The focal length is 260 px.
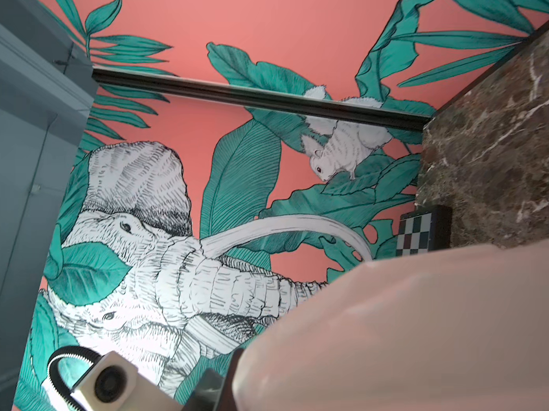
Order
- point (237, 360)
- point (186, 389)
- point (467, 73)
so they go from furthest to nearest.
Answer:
point (186, 389), point (467, 73), point (237, 360)

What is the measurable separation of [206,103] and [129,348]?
0.655 m

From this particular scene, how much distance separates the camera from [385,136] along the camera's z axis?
0.740 meters

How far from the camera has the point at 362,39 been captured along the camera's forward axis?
1.665 ft

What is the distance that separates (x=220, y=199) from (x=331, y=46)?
42.1cm

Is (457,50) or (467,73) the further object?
(467,73)

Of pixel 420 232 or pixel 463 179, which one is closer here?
pixel 463 179

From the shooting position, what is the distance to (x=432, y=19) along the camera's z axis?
446mm

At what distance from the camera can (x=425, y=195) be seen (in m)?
0.625

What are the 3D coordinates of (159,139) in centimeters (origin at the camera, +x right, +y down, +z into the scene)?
(-33.5, -17.7, 73.1)

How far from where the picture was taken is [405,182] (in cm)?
72.2

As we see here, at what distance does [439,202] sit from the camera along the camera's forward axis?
1.869ft

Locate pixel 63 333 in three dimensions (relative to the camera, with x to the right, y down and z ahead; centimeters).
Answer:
(-56.8, 32.0, 65.9)

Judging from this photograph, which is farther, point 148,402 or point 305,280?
point 305,280

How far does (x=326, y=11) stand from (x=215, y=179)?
43.5 centimetres

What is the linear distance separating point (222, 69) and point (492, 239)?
2.103ft

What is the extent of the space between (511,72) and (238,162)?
1.801 ft

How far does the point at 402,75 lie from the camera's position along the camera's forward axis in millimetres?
582

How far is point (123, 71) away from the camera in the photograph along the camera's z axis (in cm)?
76.7

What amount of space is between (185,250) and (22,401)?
58.5 centimetres

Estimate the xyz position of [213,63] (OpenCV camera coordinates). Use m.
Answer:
(-0.157, -0.338, 0.654)

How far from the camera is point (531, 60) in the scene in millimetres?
407

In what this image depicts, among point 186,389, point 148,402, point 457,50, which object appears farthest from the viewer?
point 186,389
